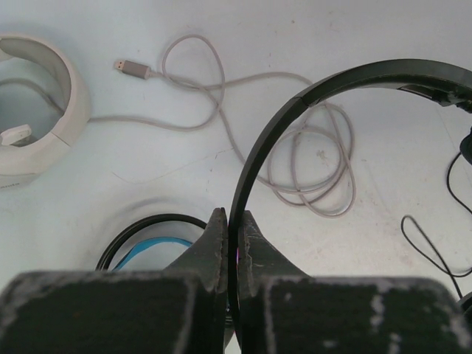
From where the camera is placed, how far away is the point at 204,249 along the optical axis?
0.10 meters

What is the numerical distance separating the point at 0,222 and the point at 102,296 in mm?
485

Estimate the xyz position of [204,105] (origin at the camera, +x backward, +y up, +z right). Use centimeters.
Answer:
(-42.5, 9.5, -4.2)

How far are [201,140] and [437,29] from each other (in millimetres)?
358

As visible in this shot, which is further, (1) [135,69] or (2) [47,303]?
(1) [135,69]

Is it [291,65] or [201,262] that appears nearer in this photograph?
[201,262]

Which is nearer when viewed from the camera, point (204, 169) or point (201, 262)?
point (201, 262)

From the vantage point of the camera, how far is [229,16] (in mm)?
437

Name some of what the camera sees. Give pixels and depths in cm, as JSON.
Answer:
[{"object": "USB plug", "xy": [133, 68], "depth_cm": 42.6}, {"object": "white headphones", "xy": [36, 147], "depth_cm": 35.4}, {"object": "small black on-ear headphones", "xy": [367, 74], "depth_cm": 11.1}]

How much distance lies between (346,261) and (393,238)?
0.222 feet

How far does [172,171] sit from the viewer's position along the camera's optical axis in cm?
41.7

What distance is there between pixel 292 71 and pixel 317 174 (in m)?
0.14

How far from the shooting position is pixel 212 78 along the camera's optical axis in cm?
42.9

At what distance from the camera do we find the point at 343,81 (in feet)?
0.36

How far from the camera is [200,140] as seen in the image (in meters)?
0.42

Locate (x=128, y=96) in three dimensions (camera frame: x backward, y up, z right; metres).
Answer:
(-0.429, 0.109, -0.146)

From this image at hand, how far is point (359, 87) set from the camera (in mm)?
116

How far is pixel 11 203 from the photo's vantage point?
41.8 cm
